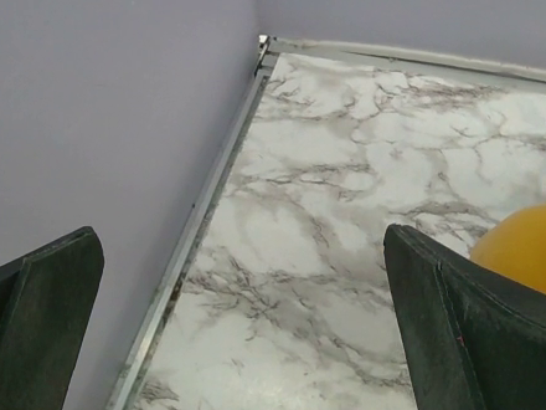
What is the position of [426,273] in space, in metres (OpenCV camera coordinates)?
(0.036, 0.016, 0.116)

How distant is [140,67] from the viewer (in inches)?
17.28

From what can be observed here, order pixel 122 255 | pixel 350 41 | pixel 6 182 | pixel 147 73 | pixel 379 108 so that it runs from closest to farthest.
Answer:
pixel 6 182
pixel 147 73
pixel 122 255
pixel 379 108
pixel 350 41

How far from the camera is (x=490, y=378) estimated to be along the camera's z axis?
0.277 ft

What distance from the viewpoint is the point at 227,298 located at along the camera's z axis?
21.04 inches

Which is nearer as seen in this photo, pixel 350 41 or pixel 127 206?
pixel 127 206

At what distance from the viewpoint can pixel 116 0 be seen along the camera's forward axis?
381 mm

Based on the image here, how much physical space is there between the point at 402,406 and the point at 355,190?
0.775 ft

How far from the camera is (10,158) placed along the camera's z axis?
12.45 inches

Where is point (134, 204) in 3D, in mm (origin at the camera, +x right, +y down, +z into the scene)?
(-138, -1, 483)

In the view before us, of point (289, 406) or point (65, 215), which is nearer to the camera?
point (65, 215)

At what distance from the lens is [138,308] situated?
21.09 inches

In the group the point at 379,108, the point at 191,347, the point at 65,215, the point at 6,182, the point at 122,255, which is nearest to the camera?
the point at 6,182

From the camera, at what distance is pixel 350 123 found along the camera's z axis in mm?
627

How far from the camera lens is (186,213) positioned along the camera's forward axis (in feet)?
1.977

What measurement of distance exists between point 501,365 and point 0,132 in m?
0.315

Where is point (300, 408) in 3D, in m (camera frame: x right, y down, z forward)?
(0.026, 0.194, 0.477)

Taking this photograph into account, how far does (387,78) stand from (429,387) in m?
0.595

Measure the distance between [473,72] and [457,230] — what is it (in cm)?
24.4

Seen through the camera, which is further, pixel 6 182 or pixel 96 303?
pixel 96 303

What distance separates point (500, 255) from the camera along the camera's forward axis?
0.942 feet

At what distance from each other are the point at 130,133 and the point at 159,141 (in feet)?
0.187

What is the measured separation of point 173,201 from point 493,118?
410 mm
